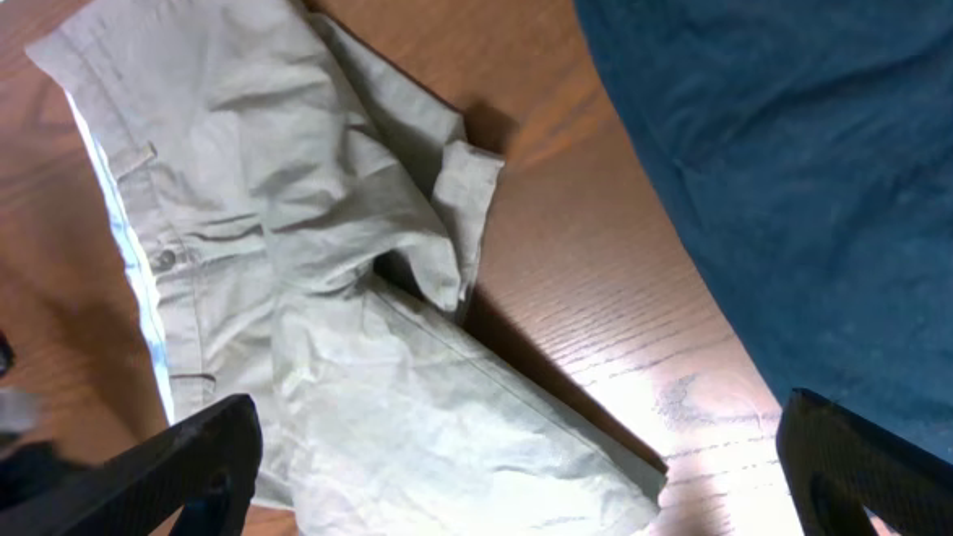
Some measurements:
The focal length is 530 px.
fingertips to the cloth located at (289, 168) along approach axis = 28.7 cm
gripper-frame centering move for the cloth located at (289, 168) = 16.1 cm left, 3.6 cm down
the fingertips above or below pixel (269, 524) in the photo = above
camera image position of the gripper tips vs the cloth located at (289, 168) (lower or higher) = lower
